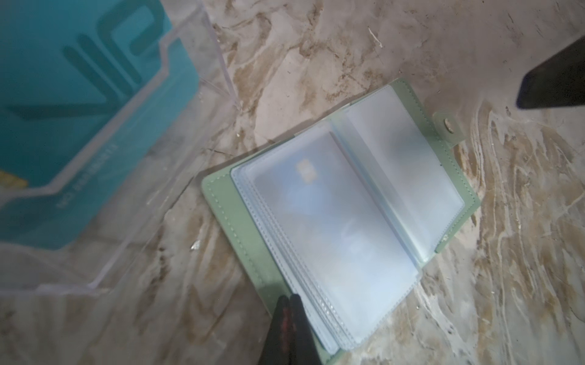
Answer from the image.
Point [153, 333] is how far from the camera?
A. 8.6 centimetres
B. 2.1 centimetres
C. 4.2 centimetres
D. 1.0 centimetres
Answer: A. 8.6 centimetres
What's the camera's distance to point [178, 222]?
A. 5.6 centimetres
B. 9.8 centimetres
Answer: B. 9.8 centimetres
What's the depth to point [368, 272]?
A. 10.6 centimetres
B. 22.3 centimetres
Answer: A. 10.6 centimetres
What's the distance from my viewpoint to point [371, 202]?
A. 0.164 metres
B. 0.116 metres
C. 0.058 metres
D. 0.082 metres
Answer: B. 0.116 metres
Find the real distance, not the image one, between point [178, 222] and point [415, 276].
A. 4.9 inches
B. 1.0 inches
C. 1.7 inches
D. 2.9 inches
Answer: A. 4.9 inches
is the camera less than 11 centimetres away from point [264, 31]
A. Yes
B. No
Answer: B. No
